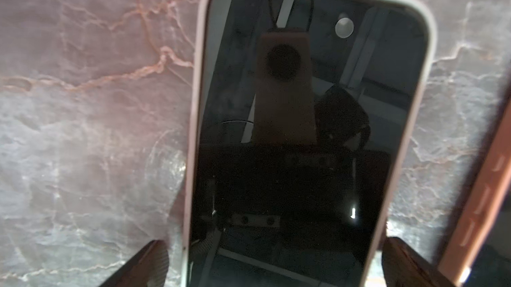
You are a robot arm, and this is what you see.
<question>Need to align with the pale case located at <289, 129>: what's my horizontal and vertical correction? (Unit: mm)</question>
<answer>5 to the right / 48 up</answer>
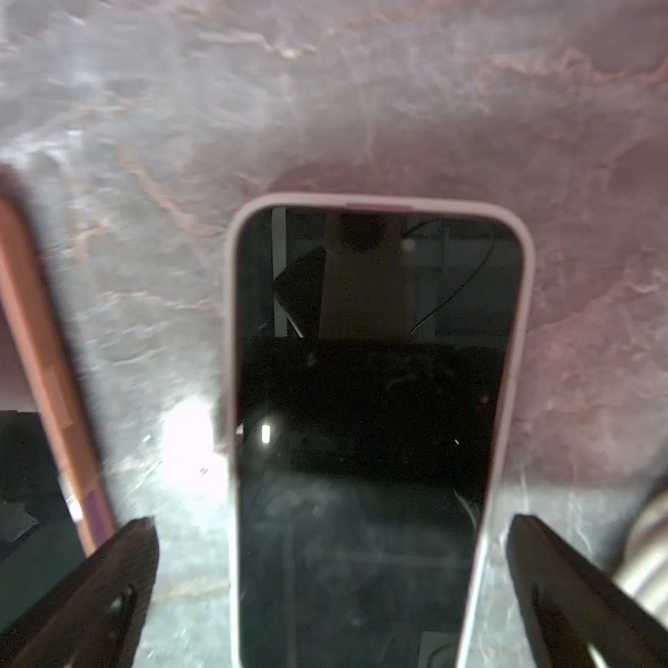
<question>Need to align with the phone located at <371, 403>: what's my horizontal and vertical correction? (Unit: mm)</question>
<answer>11 to the right / 24 up</answer>
